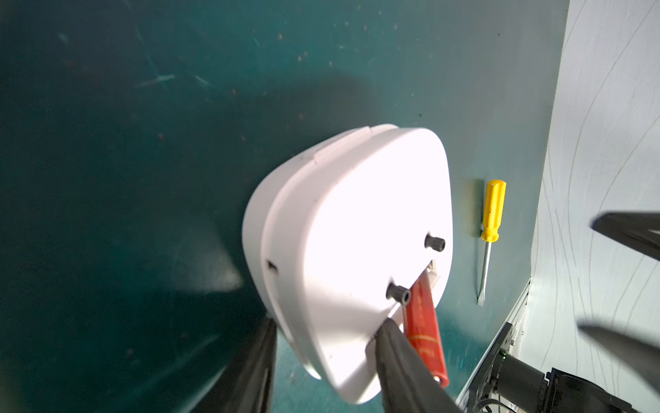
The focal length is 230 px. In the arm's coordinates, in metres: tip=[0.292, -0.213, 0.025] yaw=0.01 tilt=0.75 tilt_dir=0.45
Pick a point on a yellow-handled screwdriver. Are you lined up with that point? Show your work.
Yellow-handled screwdriver: at (496, 188)
Going straight down, the gripper lands at: (327, 331)
Offset right in the image ≈ 0.238 m
Offset up in the image ≈ 0.036 m
Image right, in the arm's axes = (cos(yaw), sin(yaw)) = (cos(0.01), sin(0.01)) = (1.000, 0.010)
Image up, in the arm's axes = (-sin(yaw), cos(yaw)) = (-0.010, 1.000)
Move = offset right × image right + offset up × image up = 0.238 × (1.000, 0.010) + 0.036 × (-0.010, 1.000) = (0.238, 0.038) m
Target = tip + move = (0.292, -0.213) + (0.238, 0.038) = (0.530, -0.175) m
Distance to move = √(0.238² + 0.038²) = 0.241 m
Lined up (within 0.02 m)? 0.241 ≥ 0.02, so no
